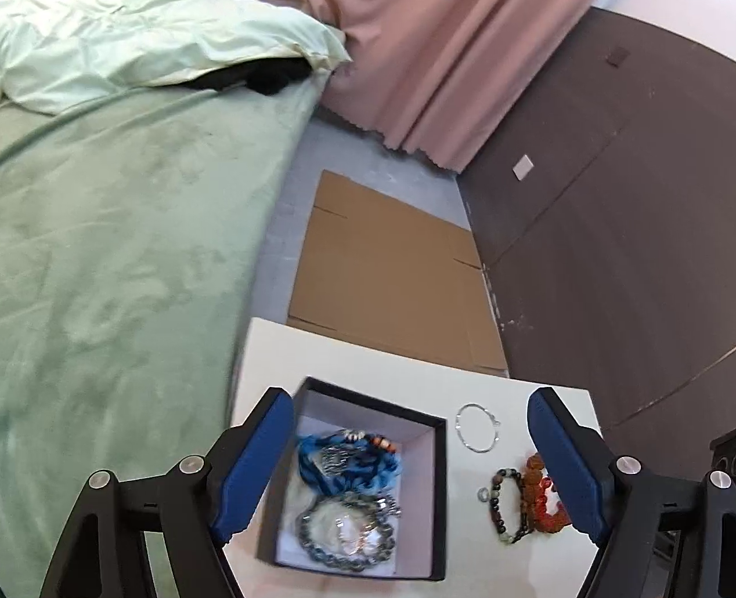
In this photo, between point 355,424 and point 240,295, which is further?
point 240,295

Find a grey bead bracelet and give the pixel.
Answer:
[341, 535]

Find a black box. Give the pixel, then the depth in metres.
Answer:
(440, 471), 0.208 metres

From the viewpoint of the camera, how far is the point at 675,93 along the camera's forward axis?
1.916 ft

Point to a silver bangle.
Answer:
(477, 427)

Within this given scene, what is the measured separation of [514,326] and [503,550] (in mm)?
897

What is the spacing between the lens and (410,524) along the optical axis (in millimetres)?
206

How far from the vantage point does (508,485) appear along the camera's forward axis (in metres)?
0.278

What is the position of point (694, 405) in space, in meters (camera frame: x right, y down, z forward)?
(0.631, 0.217, 0.458)

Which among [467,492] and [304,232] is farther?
[304,232]

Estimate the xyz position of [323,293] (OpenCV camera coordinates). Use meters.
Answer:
(-0.113, -0.014, 0.905)

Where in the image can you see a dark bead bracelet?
[505, 506]

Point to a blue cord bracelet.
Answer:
(347, 463)

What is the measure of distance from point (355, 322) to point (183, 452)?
709mm

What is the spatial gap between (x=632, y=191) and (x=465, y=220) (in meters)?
0.794

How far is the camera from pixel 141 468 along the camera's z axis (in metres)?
0.173

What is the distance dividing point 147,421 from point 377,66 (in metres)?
1.425

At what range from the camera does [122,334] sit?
215mm

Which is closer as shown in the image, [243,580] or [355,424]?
[243,580]

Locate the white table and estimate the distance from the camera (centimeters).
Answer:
(358, 355), 30.1 centimeters

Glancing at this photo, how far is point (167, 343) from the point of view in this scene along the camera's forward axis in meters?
0.231

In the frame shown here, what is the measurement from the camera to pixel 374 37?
1122mm

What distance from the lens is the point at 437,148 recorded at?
1.503 m
